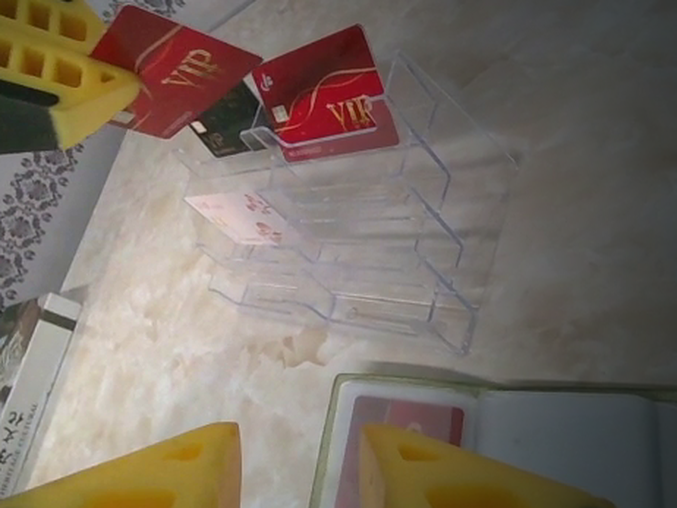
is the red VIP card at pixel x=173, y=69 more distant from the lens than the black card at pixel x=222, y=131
No
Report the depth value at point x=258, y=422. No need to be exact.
Maybe 35 centimetres.
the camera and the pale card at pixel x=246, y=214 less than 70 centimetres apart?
Yes
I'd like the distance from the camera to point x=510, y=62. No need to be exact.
I'd estimate 33 centimetres.
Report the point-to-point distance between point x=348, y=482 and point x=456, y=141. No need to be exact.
approx 19 centimetres
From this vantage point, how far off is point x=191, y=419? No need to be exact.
Depth: 41 centimetres.
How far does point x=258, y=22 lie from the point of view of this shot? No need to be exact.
About 64 centimetres from the camera.
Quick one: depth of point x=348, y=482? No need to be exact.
Roughly 26 centimetres.
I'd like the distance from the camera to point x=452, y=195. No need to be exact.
32 centimetres from the camera.
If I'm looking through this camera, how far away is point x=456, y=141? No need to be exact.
Around 34 centimetres.
